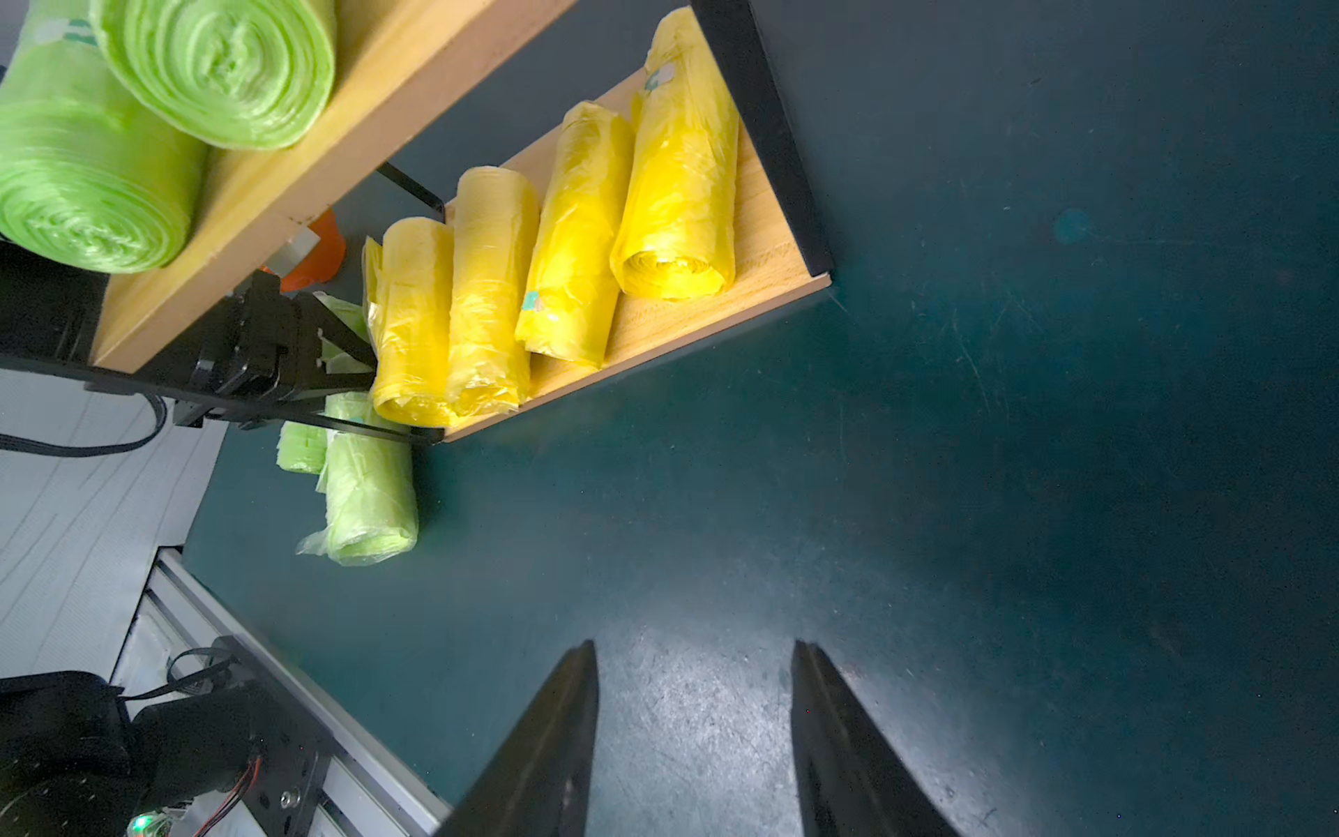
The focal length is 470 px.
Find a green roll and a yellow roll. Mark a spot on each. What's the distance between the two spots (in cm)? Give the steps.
Green roll: at (230, 65), depth ≈ 12.2 cm
Yellow roll: at (671, 259), depth ≈ 24.1 cm
Offset across the image ≈ 11.5 cm
Depth offset = 24.1 - 12.2 = 11.9 cm
Total distance = sqrt(offset across the image^2 + depth offset^2) = sqrt(11.5^2 + 11.9^2) = 16.5 cm
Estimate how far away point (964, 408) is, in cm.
20.4
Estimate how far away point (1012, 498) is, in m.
0.189
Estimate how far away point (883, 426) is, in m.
0.217
